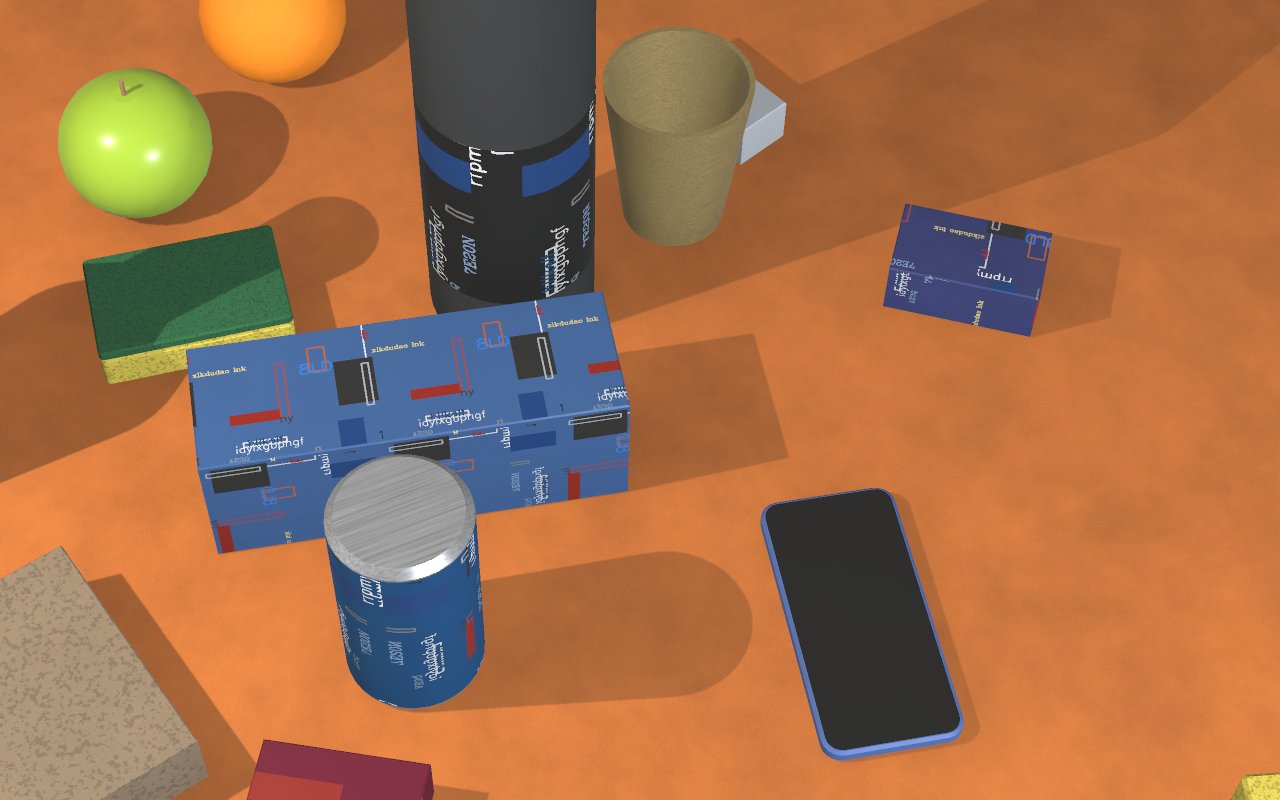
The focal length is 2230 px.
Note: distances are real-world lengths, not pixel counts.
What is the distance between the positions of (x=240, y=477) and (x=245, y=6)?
310 mm

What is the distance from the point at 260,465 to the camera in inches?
41.01

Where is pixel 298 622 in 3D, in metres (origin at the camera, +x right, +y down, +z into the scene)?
(-0.164, 0.107, 1.073)

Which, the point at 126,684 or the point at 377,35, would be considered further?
the point at 377,35

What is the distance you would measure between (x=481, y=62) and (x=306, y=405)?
0.186m

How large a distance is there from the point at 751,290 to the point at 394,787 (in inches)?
13.97

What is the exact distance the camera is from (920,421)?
1151mm

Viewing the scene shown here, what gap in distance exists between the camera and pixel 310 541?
1.100 m

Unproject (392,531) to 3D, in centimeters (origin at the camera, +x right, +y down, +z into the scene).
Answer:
(-10.7, 5.7, 96.0)

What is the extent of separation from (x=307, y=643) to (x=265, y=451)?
0.318ft

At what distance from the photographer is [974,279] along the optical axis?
1.166m

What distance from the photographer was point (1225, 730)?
3.443ft

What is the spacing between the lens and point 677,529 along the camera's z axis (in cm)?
110.9

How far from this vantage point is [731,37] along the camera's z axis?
1.313 meters

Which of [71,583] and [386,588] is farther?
[71,583]

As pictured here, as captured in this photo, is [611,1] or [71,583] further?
[611,1]

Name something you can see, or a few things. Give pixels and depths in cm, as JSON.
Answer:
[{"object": "cup", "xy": [676, 98], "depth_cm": 120.8}, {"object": "sponge", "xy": [185, 300], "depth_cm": 115.3}]

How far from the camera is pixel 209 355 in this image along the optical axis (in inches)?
42.28
